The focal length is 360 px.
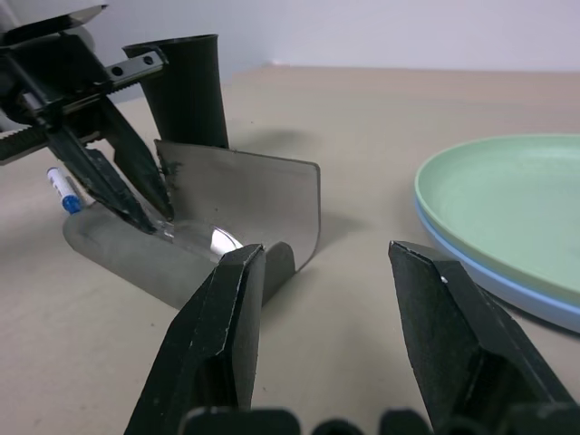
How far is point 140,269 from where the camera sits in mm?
183

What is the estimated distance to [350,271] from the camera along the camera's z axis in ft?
0.63

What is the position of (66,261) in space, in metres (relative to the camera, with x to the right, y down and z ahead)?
(-0.140, 0.027, 0.229)

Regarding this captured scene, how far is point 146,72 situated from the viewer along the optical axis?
21.0 centimetres

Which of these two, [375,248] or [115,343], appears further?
[375,248]

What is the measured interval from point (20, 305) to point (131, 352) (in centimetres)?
8.7

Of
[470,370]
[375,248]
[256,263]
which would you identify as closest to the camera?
[470,370]

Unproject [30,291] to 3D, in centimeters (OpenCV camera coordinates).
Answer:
(-14.9, 4.2, 20.8)

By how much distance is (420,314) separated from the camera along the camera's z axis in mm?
83

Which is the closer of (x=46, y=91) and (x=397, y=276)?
(x=397, y=276)

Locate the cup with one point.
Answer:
(186, 88)

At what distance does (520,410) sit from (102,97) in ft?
0.71

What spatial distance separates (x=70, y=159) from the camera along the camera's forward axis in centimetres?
18.0

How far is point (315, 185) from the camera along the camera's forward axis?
199mm

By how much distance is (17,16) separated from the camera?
16.9cm

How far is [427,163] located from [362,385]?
139mm

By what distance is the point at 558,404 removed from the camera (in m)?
0.05

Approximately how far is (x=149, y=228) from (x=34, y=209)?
0.574 feet
